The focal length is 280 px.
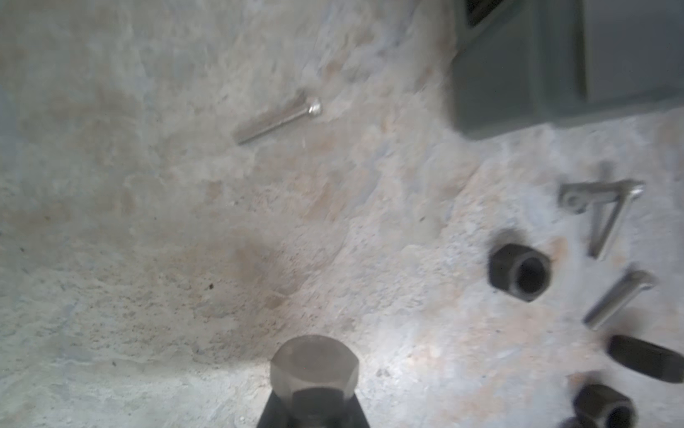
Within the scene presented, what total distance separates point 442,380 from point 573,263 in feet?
0.257

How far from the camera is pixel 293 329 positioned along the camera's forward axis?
112mm

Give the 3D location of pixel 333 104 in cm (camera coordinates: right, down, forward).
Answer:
(-0.4, -3.9, 11.2)

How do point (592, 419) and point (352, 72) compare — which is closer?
point (352, 72)

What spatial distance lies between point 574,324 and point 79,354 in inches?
8.48

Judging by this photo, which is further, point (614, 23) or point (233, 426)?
point (233, 426)

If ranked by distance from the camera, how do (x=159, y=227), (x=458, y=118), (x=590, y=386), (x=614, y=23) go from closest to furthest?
(x=614, y=23) → (x=159, y=227) → (x=458, y=118) → (x=590, y=386)

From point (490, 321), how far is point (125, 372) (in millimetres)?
156

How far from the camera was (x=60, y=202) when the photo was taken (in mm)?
90

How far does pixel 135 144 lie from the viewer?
9.5 cm

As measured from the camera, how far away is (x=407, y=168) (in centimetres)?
12.0

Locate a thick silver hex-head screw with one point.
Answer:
(313,372)

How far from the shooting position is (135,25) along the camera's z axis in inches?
3.70

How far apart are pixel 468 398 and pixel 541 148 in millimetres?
109

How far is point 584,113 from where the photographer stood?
3.42 inches

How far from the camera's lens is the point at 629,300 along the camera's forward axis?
5.74 inches

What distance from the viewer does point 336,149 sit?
0.370ft

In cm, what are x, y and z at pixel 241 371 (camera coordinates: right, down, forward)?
(-4.2, 6.1, 10.8)
